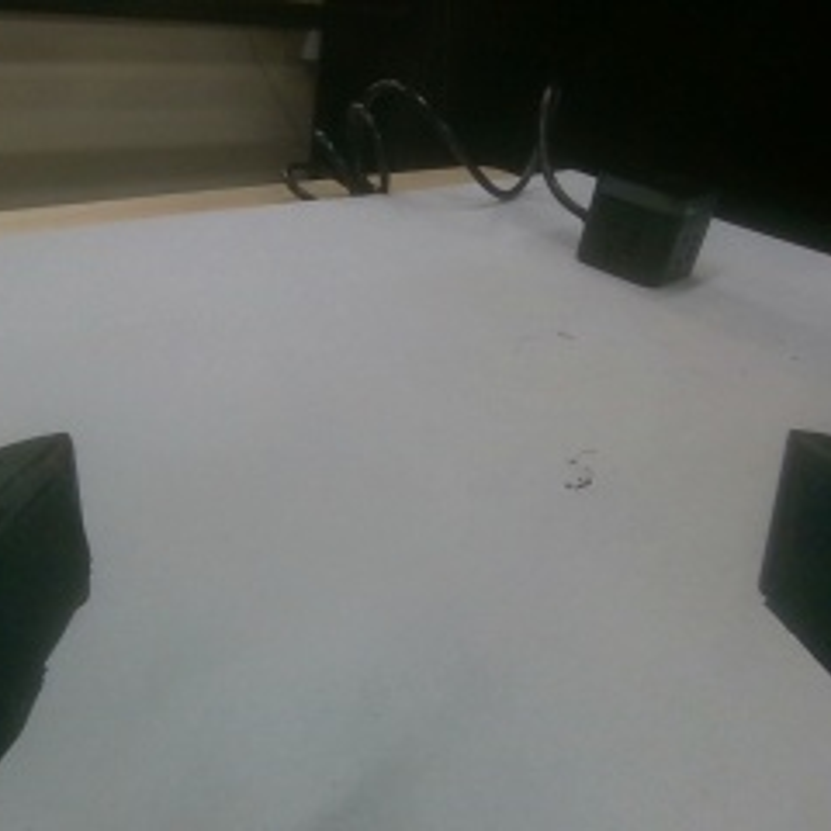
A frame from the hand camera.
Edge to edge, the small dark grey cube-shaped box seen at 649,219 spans 7.1 centimetres.
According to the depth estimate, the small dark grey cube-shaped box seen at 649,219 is 44.2 centimetres from the camera.
